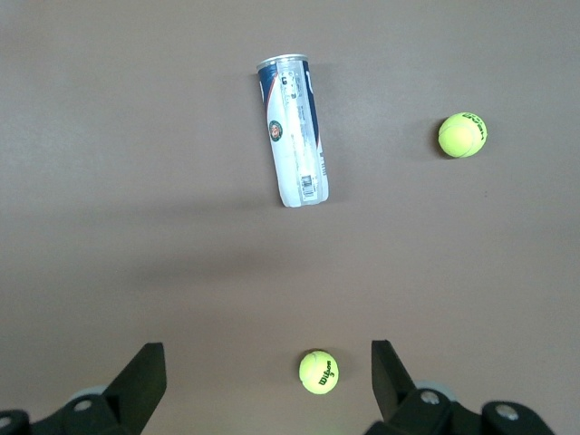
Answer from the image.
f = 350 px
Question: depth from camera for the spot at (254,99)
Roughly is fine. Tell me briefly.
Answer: Looking through the camera, the spot at (254,99) is about 22 in away.

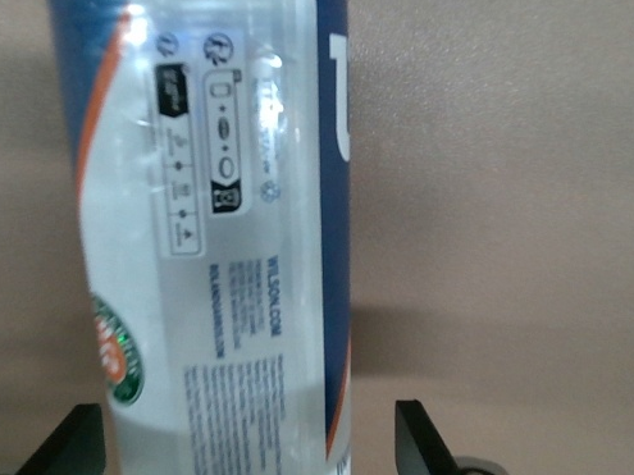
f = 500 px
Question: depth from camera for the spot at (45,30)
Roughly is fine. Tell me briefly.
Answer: Looking through the camera, the spot at (45,30) is about 6 in away.

